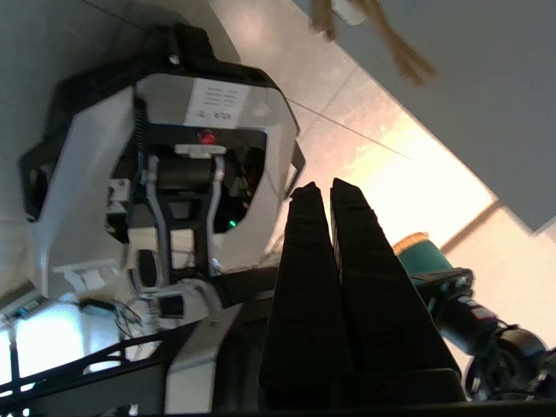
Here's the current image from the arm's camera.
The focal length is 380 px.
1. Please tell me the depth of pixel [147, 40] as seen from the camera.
64.9 centimeters.
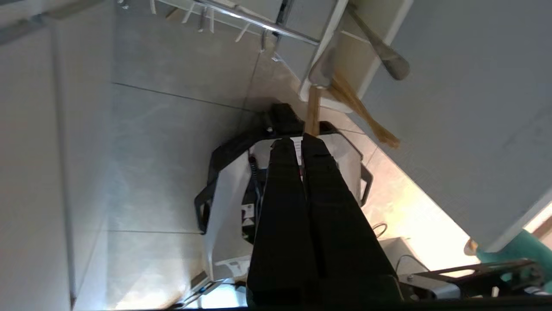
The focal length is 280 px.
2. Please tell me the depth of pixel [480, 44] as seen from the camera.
21.9 centimeters.
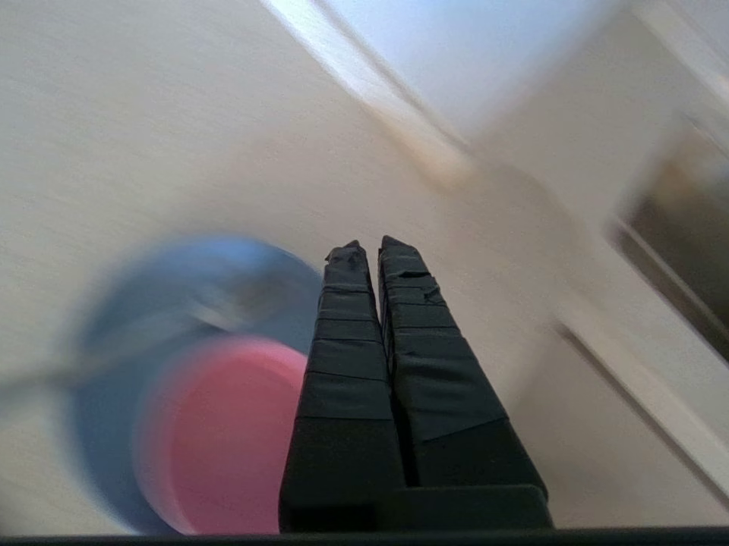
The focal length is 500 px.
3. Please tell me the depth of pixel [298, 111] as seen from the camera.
43.8 centimeters.
